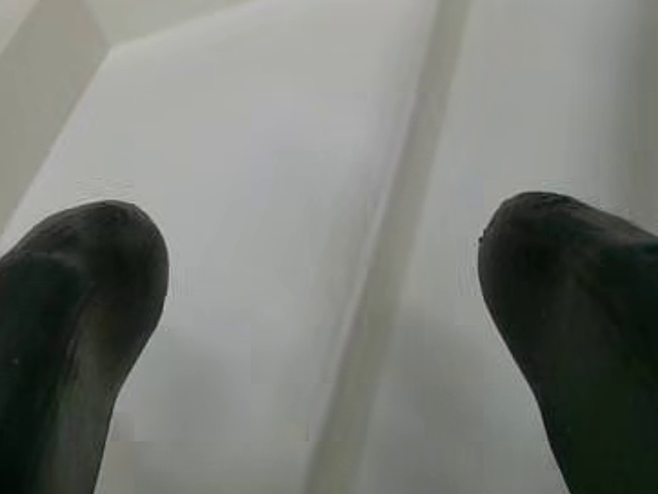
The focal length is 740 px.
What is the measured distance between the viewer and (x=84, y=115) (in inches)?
7.36

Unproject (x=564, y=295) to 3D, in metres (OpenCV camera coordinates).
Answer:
(0.025, 0.005, 0.084)

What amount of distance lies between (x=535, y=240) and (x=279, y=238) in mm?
68

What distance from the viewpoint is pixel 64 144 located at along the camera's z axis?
0.181 m

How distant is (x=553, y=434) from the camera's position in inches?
3.49

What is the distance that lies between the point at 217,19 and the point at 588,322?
0.153 meters

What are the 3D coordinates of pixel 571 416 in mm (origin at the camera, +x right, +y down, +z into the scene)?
(25, 18, 83)

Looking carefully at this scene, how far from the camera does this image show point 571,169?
148mm

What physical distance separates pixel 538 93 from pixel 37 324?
0.127 metres

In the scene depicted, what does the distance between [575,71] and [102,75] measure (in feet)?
0.398

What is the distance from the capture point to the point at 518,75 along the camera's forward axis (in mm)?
166

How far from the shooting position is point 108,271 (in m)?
0.079

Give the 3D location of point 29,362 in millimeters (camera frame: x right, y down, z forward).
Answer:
(-26, 10, 62)

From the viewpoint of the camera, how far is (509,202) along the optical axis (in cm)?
9.7

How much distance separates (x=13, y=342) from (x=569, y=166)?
0.116m

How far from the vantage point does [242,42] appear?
0.194 meters

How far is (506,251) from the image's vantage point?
0.095 metres
